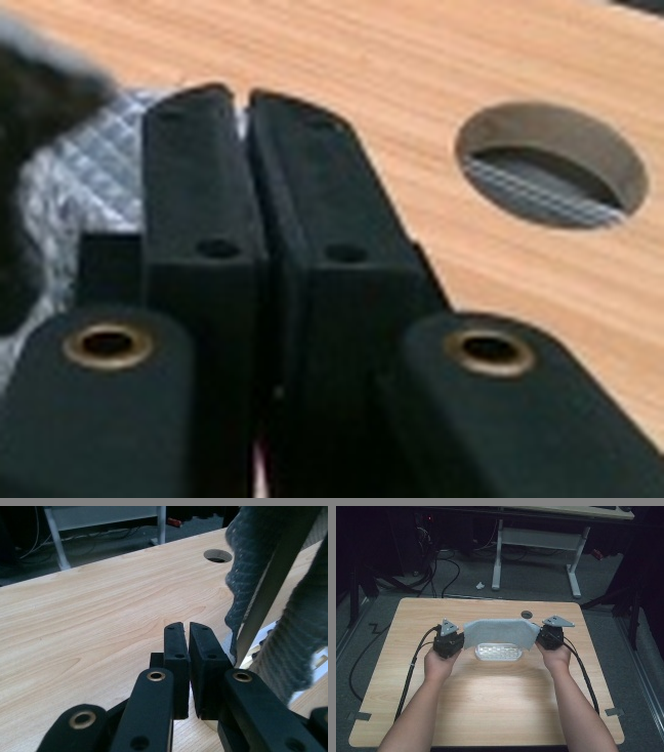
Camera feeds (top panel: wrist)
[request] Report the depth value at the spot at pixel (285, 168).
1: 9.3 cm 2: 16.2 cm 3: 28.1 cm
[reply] 1
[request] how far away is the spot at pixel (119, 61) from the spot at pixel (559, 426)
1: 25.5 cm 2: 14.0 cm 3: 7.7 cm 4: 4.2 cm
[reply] 1
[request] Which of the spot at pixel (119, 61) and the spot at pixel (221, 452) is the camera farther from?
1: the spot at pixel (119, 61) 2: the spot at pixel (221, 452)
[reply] 1
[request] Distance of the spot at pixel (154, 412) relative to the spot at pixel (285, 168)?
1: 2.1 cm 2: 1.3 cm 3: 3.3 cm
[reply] 3
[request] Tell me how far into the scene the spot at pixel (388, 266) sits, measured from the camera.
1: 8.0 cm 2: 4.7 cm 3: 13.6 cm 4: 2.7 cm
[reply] 1
